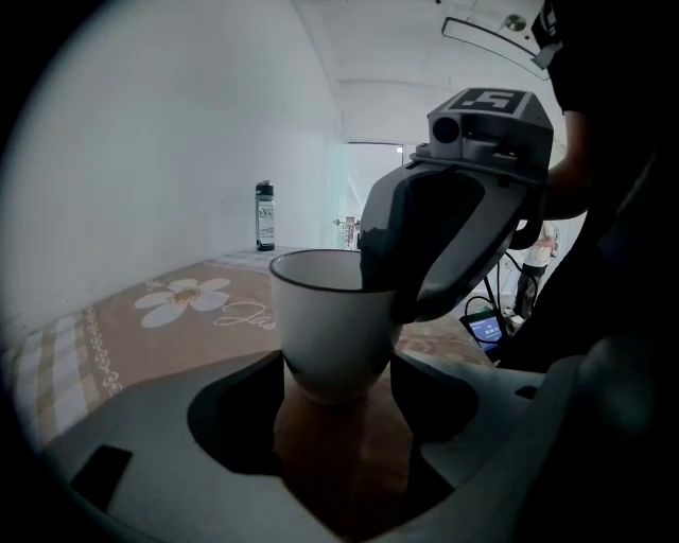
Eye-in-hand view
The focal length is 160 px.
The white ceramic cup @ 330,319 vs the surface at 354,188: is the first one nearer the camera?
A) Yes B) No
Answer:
A
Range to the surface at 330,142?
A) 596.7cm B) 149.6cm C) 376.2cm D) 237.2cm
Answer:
B
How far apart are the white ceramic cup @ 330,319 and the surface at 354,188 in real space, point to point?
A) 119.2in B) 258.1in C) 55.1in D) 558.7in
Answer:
A
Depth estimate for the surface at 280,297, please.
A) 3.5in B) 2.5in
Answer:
B
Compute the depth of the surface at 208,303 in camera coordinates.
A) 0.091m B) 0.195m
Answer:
B
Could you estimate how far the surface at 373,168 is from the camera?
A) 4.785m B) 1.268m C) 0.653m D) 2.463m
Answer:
D
